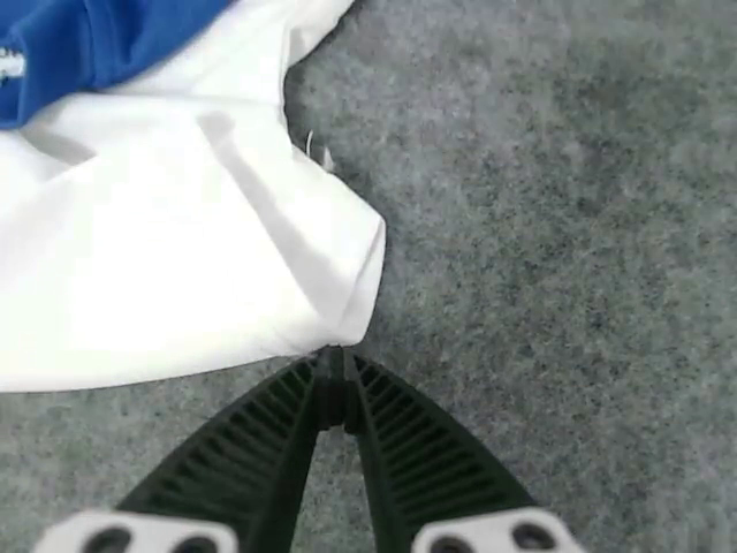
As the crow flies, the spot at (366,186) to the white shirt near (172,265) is 0.054 m.
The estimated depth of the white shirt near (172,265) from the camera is 0.129 m.
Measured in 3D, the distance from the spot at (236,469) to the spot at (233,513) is 0.010 m.
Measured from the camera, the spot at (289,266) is 0.129 m away.
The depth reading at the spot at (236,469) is 0.086 m.
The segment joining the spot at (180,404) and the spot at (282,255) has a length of 0.048 m.
